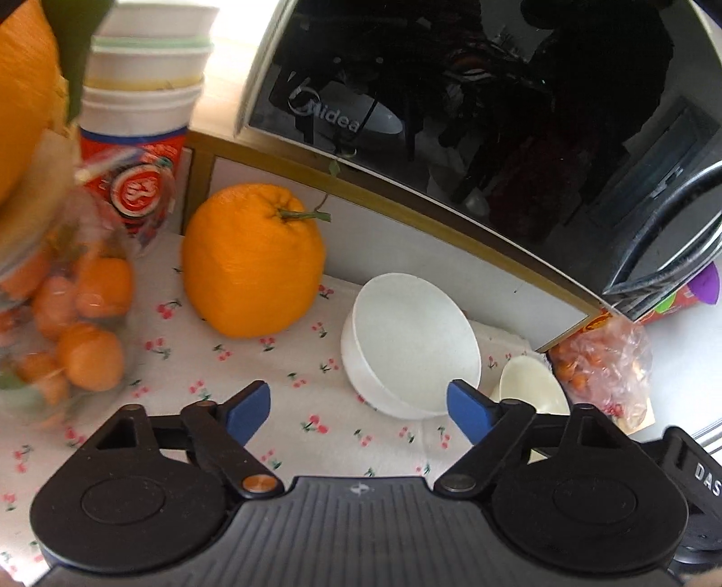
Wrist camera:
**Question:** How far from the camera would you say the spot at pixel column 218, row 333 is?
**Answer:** About 21.0 cm

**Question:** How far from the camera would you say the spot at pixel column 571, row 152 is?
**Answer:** About 17.0 cm

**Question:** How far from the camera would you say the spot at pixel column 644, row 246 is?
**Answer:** About 22.6 cm

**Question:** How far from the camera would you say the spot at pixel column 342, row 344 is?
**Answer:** About 22.7 cm

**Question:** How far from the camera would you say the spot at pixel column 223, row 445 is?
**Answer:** About 7.2 cm

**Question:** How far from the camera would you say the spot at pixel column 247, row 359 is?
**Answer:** About 21.2 cm

